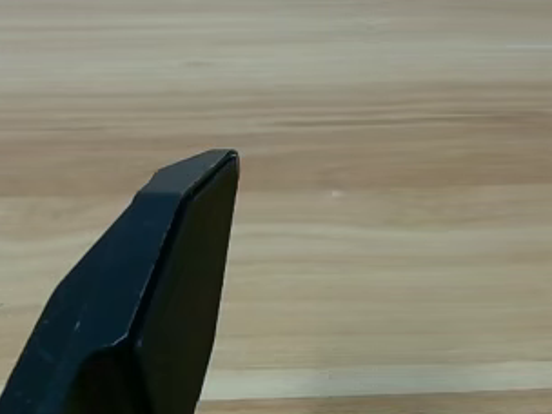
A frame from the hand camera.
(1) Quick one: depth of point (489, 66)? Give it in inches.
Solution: 11.9 in
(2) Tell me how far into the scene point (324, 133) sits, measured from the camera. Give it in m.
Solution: 0.284 m
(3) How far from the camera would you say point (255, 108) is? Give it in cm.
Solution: 30.0 cm
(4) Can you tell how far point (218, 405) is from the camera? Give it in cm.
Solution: 20.8 cm
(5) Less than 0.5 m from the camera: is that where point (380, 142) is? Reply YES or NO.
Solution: YES
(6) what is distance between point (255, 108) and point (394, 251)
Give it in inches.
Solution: 3.7 in
